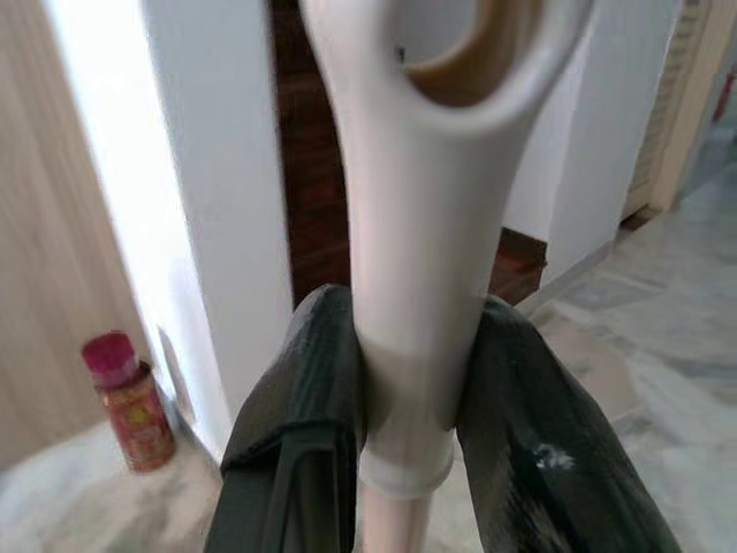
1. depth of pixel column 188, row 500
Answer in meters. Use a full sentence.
The camera sees pixel column 188, row 500 at a depth of 0.97 meters.
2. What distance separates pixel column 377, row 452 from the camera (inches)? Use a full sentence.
The depth of pixel column 377, row 452 is 4 inches.
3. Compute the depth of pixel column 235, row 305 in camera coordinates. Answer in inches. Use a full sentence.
Pixel column 235, row 305 sits 30 inches from the camera.
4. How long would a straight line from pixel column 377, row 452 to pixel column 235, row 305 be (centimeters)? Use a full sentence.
In the real scene, pixel column 377, row 452 and pixel column 235, row 305 are separated by 69 centimeters, point to point.
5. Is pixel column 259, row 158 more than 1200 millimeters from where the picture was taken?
no
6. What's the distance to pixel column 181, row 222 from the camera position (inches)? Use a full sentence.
From the viewpoint of this photo, pixel column 181, row 222 is 26 inches away.
